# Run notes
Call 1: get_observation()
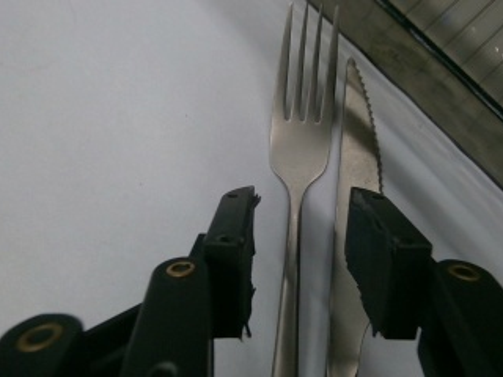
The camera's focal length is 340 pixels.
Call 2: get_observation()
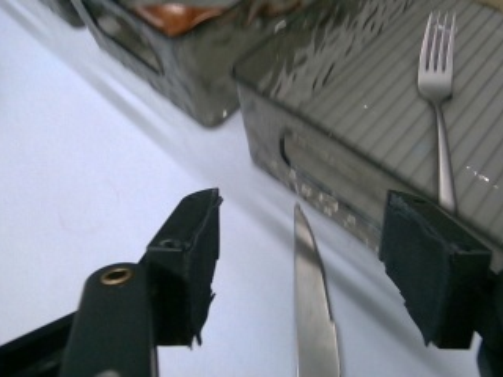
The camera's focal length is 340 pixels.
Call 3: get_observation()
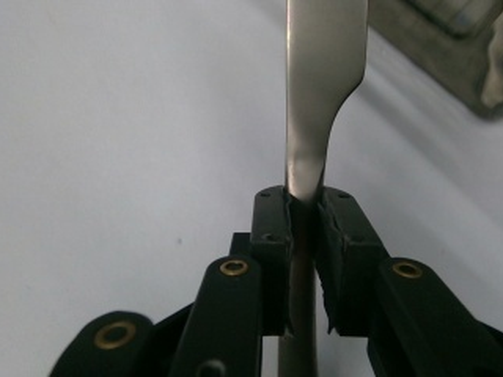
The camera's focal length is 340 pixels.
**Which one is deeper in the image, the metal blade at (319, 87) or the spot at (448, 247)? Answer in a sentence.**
The spot at (448, 247), it's more distant.

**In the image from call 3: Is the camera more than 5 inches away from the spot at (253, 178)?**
yes

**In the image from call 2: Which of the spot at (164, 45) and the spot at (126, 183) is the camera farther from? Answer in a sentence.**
The spot at (126, 183) sits farther back.

